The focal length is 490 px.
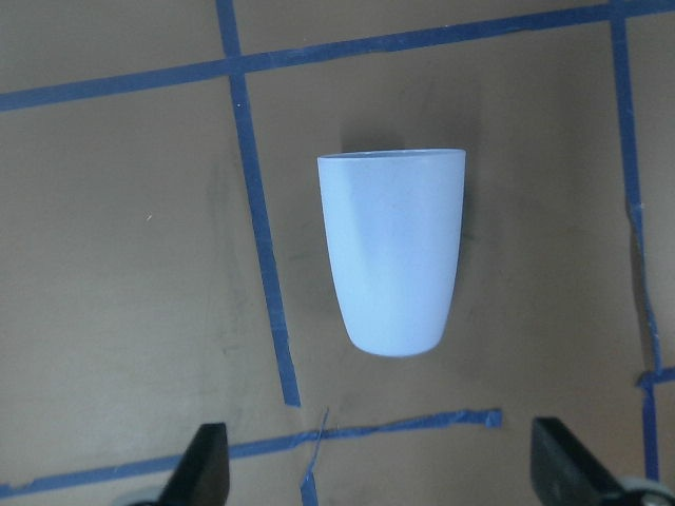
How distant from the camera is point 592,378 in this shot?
0.327 meters

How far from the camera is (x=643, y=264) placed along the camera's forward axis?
1.042 feet

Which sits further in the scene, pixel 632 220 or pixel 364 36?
pixel 632 220

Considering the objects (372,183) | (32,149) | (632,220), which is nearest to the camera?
(372,183)

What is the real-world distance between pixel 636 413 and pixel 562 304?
0.096 metres

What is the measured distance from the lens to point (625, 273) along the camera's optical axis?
31.8cm

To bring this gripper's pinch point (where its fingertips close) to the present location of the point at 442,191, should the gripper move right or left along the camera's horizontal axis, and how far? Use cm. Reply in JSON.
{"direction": "right", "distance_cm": 3.8}

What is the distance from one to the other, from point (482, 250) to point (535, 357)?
81 mm

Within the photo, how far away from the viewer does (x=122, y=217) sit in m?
0.297

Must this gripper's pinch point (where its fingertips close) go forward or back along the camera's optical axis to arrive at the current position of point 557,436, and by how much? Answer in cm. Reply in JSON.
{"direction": "back", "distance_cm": 3.0}

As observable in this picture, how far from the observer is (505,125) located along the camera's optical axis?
0.988 feet

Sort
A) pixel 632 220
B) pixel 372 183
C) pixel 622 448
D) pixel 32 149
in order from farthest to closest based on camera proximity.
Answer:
pixel 622 448
pixel 632 220
pixel 32 149
pixel 372 183

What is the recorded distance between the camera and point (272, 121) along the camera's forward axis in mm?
294

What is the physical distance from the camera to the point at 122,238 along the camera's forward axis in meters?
0.298

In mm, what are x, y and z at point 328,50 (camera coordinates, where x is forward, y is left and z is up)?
(290, 6, 122)

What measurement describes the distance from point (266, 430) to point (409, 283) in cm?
15.0

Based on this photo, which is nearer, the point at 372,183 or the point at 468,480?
the point at 372,183

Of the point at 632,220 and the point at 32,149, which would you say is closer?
the point at 32,149

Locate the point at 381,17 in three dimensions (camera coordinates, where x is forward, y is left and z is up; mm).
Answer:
(289, -25, 141)

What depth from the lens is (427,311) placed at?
0.833 ft

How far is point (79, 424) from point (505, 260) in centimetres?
29.2

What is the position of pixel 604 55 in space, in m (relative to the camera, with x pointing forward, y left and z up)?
(0.299, -0.163, 0.122)

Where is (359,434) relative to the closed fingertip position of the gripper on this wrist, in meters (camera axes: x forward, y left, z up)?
(0.163, -0.001, -0.061)

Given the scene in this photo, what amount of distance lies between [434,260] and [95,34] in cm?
23.2

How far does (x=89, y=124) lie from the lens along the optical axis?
0.288m

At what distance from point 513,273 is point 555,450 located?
0.649 ft

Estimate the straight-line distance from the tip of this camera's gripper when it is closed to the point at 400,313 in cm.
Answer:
9.6
